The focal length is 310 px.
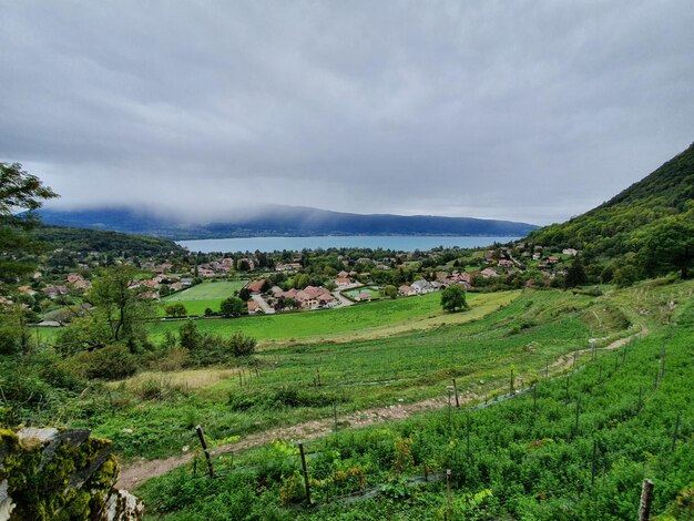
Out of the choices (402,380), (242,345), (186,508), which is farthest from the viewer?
(242,345)

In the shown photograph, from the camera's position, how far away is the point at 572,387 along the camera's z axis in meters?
10.7

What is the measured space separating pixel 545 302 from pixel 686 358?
41014 millimetres

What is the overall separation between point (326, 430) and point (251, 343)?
886 inches

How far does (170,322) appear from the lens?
56812 millimetres

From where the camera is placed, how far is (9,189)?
14.1 metres

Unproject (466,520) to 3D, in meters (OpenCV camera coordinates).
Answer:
(1.97, 4.30, 5.20)

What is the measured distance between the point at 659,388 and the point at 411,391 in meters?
7.81

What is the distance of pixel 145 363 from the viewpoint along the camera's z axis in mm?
22297

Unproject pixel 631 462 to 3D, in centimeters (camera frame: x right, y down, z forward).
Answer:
(530, 377, 586)

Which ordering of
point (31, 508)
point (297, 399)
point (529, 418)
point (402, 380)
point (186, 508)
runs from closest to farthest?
point (31, 508) → point (186, 508) → point (529, 418) → point (297, 399) → point (402, 380)

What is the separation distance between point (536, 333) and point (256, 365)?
78.6 feet

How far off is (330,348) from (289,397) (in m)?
21.2

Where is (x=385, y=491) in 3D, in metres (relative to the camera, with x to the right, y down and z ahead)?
(0.77, 4.63, 6.30)

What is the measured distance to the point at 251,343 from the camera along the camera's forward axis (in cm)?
3073

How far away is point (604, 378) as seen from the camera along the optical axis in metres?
11.2

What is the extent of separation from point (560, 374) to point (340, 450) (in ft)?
35.3

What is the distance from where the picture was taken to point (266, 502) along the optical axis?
611cm

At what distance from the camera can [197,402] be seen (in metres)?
12.9

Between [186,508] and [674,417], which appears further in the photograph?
[674,417]

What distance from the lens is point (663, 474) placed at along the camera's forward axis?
205 inches

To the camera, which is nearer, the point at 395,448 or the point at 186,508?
the point at 186,508

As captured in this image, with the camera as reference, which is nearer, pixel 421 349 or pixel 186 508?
pixel 186 508
